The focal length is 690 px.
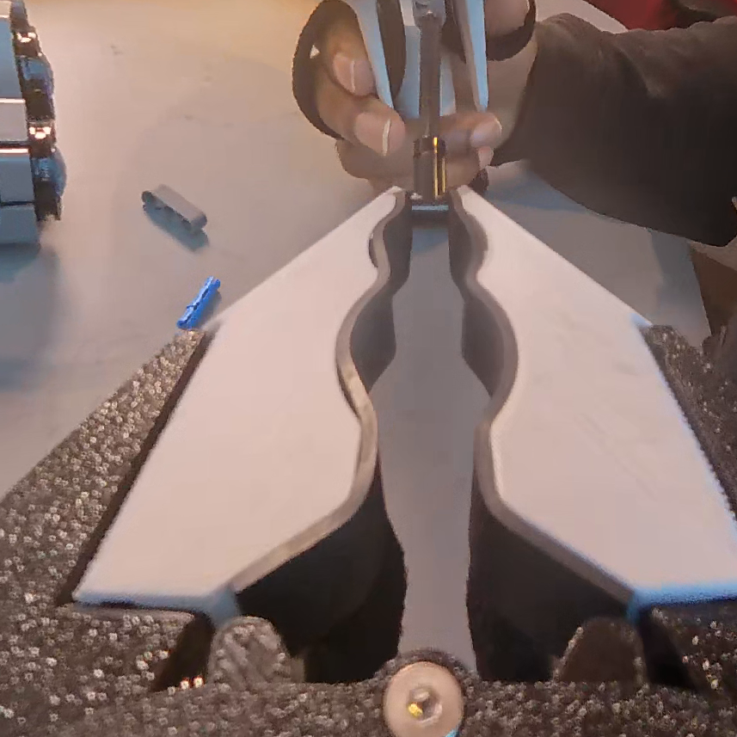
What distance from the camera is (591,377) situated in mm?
87

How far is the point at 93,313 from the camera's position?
0.226m

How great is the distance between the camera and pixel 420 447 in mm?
246

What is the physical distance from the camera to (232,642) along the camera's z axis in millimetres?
65

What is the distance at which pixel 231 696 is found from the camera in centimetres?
5.8

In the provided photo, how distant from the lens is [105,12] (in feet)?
1.024

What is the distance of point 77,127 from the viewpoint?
0.266 meters

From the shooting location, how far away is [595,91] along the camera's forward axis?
1.177ft
